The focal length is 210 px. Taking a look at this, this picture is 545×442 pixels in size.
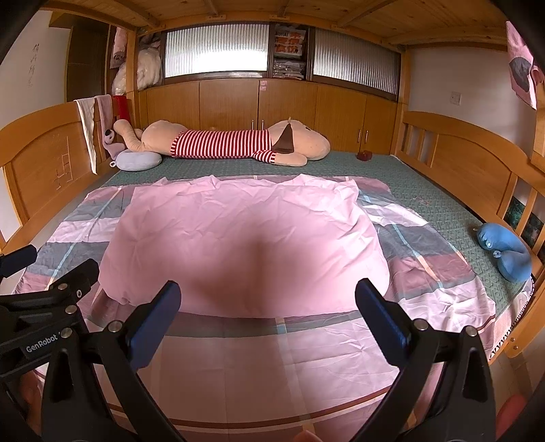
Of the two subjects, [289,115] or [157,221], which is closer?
[157,221]

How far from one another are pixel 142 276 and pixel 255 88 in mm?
1268

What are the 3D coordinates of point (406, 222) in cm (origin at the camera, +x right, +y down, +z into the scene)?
(46.2, 0.2, 60.4)

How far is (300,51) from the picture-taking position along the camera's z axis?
1185 mm

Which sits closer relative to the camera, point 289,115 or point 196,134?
point 196,134

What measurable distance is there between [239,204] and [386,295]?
346 mm

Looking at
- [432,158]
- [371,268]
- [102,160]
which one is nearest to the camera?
[371,268]

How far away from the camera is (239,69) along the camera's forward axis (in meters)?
1.111

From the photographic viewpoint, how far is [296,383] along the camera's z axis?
9.45 inches

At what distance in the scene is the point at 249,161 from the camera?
3.501ft

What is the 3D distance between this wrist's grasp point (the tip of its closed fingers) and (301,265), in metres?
0.178

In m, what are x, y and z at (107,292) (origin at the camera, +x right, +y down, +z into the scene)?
(-0.291, 0.127, 0.279)

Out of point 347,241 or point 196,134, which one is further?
point 196,134

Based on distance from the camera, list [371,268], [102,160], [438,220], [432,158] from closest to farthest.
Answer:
[371,268] → [438,220] → [102,160] → [432,158]

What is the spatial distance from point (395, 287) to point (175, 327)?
437mm

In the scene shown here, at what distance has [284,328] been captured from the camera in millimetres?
324

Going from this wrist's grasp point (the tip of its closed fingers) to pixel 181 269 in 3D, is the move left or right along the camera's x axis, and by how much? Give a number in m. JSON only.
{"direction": "left", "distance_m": 0.132}

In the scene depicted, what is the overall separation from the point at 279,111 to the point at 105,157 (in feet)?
3.576

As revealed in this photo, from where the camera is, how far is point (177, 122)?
3.911ft

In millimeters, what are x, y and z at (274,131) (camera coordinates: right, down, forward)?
(26, -480, 1038)

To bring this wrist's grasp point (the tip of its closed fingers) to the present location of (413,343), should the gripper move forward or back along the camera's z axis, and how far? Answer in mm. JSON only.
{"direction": "back", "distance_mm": 74}

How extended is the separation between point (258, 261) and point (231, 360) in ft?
0.539

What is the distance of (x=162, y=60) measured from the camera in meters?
0.974

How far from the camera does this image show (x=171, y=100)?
1.103 meters

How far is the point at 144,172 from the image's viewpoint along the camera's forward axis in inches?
36.74

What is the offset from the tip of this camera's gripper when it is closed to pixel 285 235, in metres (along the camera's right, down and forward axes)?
(0.024, -0.016, 0.197)

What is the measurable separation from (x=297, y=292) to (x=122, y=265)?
29.4cm
